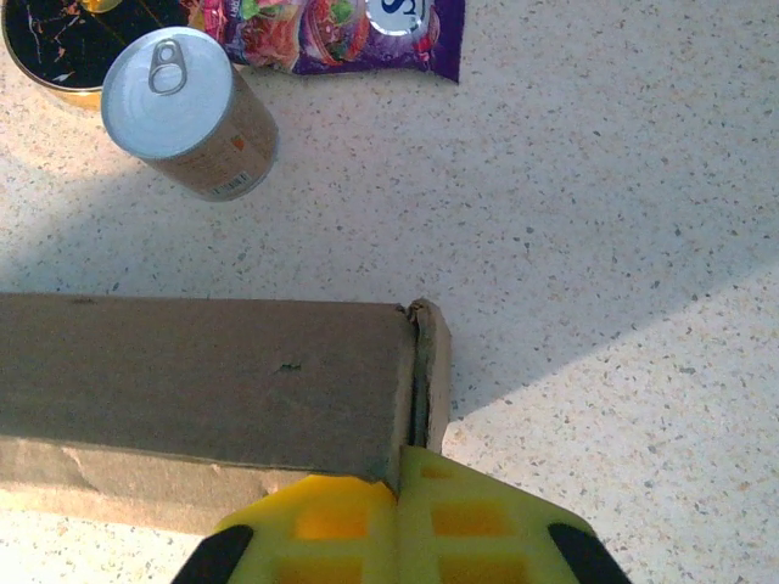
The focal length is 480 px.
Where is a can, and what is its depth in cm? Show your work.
Position in the image: (179, 110)
Edges: (146, 162), (236, 72)
Apparent size = √((236 − 146)² + (162 − 72)²) = 127 px
Physical size ≈ 6.6 cm
Distance = focal length × physical size / apparent size = 480 × 6.6 / 127 = 24.9 cm
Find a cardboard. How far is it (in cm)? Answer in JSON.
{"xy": [152, 413], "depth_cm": 9.6}
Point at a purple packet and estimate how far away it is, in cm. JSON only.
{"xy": [304, 37], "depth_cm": 28.3}
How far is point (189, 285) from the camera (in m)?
0.293
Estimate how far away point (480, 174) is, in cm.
27.8
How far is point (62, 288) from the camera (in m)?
0.307
